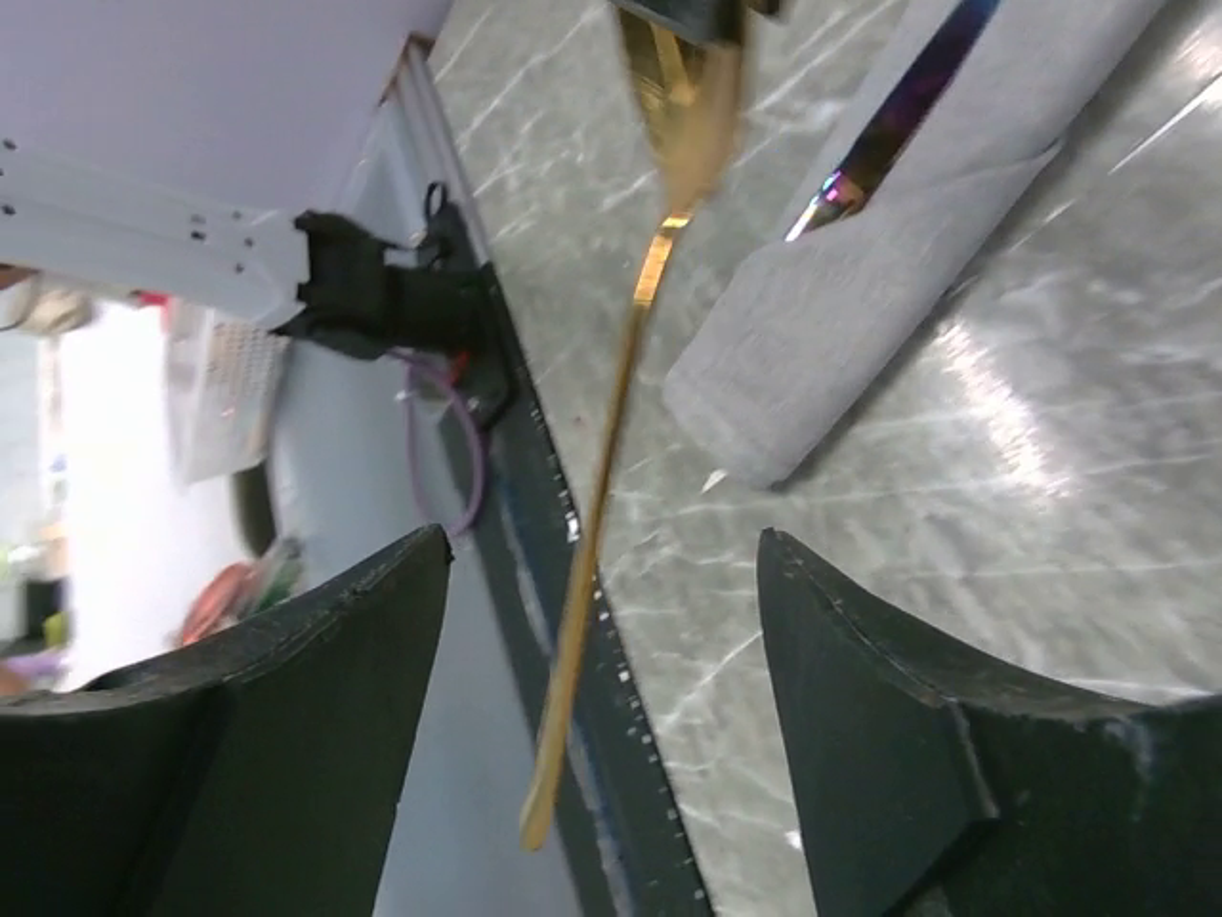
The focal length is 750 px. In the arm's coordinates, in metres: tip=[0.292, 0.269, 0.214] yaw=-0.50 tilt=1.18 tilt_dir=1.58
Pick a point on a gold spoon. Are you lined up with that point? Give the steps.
Gold spoon: pixel (690, 85)
Going straight down, the gripper lands at: (1026, 528)
Error right in the image: about 0.047 m (measured in the arm's xy plane; from this camera angle, the point appears left of the landing spot)
Error up in the image: about 0.067 m
Image right, in the arm's axes = (cos(yaw), sin(yaw)) = (cos(-0.50), sin(-0.50)) = (0.878, -0.479)
Image up, in the arm's axes = (-sin(yaw), cos(yaw)) = (0.479, 0.878)
Move = error right * image right + error up * image up = 0.047 * (0.878, -0.479) + 0.067 * (0.479, 0.878) = (0.073, 0.036) m
Target = tip + move = (0.292, 0.269) + (0.073, 0.036) = (0.365, 0.305) m
Length of the move = sqrt(0.073^2 + 0.036^2) = 0.081 m
Lined up (within 0.02 m)? 0.081 >= 0.02, so no
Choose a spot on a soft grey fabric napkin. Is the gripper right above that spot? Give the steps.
Soft grey fabric napkin: pixel (821, 306)
Going straight down, the gripper lands at: (1026, 528)
Error right in the image: about -0.071 m
Error up in the image: about 0.094 m
Image right, in the arm's axes = (cos(yaw), sin(yaw)) = (cos(-0.50), sin(-0.50)) = (0.878, -0.479)
Image up, in the arm's axes = (-sin(yaw), cos(yaw)) = (0.479, 0.878)
Move = error right * image right + error up * image up = -0.071 * (0.878, -0.479) + 0.094 * (0.479, 0.878) = (-0.017, 0.117) m
Target = tip + move = (0.292, 0.269) + (-0.017, 0.117) = (0.275, 0.386) m
Length of the move = sqrt((-0.017)^2 + 0.117^2) = 0.118 m
Lined up (within 0.02 m)? 0.118 >= 0.02, so no
